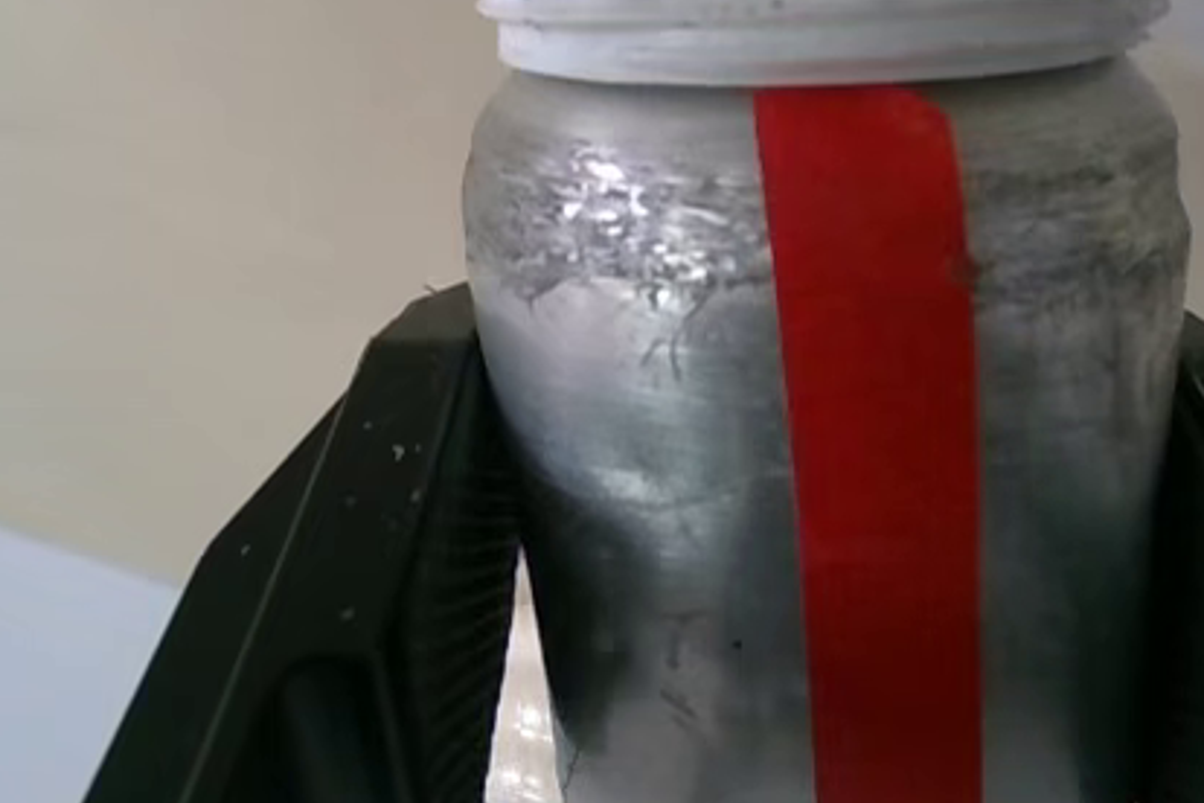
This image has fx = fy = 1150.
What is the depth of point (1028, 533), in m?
0.064
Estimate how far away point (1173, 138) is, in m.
0.069
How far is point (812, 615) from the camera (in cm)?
6.4
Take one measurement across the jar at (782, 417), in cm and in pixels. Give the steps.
Actual span ≈ 4.1 cm
Endpoints: (504, 417), (1164, 417)
Apparent span = 1164 − 504 = 660 px
